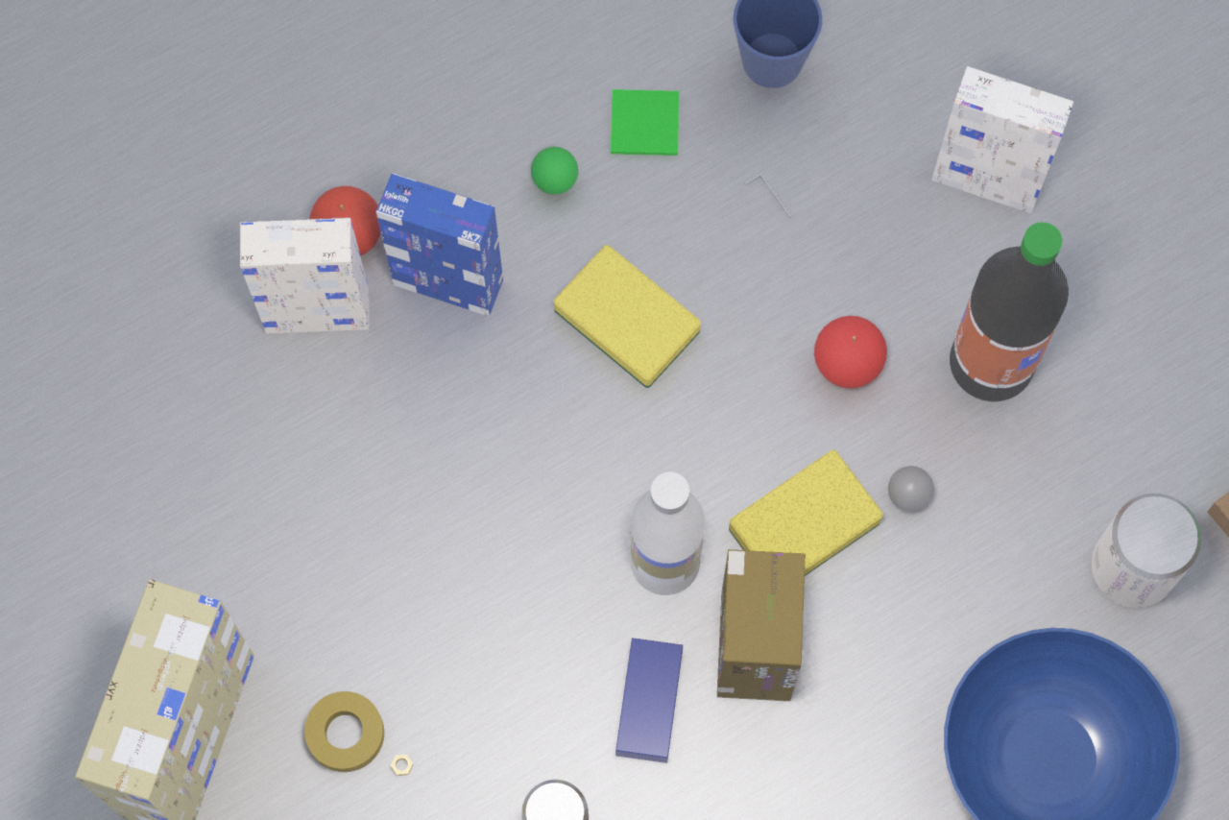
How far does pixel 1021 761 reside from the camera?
229.1cm

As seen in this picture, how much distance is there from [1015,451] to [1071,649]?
7.58 inches

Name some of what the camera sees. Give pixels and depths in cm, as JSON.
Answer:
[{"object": "box", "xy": [1000, 139], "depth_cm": 231.9}, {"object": "sponge", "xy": [627, 316], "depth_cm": 238.5}]

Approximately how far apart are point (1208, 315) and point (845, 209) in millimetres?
335

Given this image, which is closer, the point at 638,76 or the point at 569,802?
the point at 569,802

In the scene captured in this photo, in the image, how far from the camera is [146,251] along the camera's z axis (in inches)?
95.76

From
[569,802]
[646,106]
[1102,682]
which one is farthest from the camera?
[646,106]

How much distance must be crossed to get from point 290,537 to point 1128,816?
0.749 metres

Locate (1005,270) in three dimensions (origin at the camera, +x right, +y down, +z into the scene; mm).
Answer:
(314, -112, 2181)

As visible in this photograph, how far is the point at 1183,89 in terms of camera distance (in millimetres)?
2476

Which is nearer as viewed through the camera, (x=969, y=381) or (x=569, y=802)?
(x=569, y=802)

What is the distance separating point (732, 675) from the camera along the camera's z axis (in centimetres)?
222.0

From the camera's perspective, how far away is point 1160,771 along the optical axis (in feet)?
7.374

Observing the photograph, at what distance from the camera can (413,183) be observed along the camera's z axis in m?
2.256

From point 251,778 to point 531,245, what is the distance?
53.2 centimetres

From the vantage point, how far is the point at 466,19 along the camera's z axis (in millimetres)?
2498

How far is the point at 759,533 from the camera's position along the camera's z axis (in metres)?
2.323

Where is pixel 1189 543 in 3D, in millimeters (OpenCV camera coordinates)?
(473, 110, 2237)
